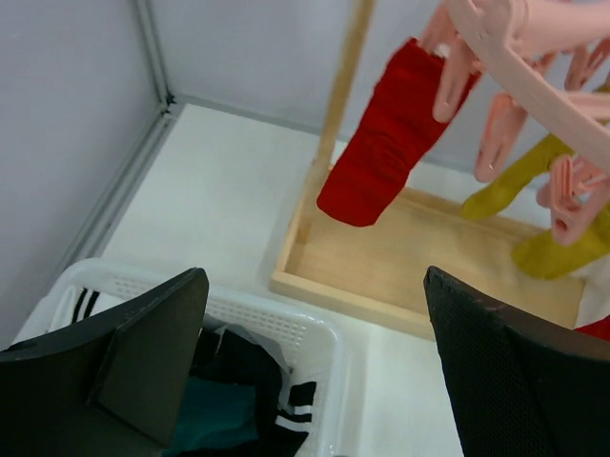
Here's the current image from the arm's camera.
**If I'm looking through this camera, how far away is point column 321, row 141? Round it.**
41 cm

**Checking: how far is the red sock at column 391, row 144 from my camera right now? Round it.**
37 cm

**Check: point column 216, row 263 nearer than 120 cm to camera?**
Yes

